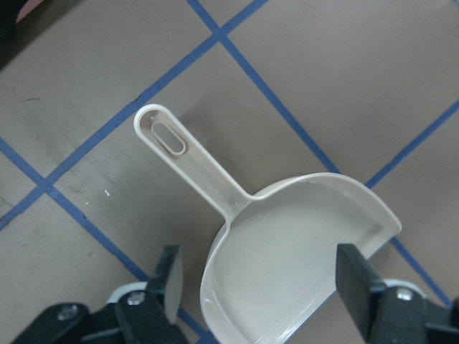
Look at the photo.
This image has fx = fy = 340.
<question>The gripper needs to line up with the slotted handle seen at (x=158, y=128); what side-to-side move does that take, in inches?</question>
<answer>For the slotted handle seen at (x=158, y=128): 3.8 in to the left.</answer>
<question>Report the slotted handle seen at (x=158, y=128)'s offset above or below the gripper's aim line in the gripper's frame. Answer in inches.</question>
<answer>The gripper's vertical error to the slotted handle seen at (x=158, y=128), expressed in its own frame, is 1.7 in up.</answer>
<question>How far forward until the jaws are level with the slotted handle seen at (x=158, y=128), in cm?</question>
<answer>20.4 cm along the approach axis.</answer>
